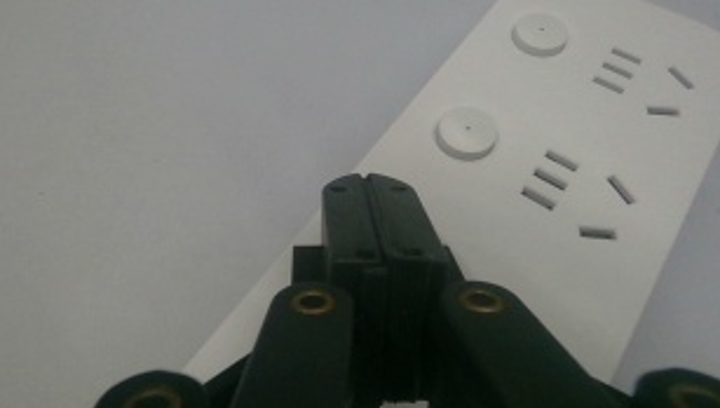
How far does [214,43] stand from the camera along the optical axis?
0.600 ft

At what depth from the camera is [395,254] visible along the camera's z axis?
7.4 centimetres

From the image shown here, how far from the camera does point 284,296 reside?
7.1 cm

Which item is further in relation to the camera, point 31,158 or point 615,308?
point 31,158

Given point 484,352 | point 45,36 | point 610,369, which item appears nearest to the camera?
point 484,352

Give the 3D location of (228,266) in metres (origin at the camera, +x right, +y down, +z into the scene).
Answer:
(-0.037, 0.017, 0.141)

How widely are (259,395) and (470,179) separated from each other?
0.266 ft

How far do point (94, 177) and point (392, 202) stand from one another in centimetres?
10.9

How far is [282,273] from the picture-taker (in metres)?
0.092

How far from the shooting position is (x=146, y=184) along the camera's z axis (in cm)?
15.2

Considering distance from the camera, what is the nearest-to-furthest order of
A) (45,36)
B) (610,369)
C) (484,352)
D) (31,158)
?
(484,352)
(610,369)
(31,158)
(45,36)

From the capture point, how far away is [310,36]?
0.613 feet

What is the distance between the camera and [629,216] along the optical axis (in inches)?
4.70

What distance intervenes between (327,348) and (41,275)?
11.4cm

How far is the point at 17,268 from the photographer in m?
0.136

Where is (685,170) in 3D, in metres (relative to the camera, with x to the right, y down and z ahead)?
(0.076, -0.008, 0.127)

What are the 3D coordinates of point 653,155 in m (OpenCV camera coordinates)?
(0.069, -0.012, 0.128)

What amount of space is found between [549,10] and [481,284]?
0.354 feet

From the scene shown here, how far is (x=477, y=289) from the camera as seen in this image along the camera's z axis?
7.4 cm

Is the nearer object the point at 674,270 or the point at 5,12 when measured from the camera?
the point at 674,270

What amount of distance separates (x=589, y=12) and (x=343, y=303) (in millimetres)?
127
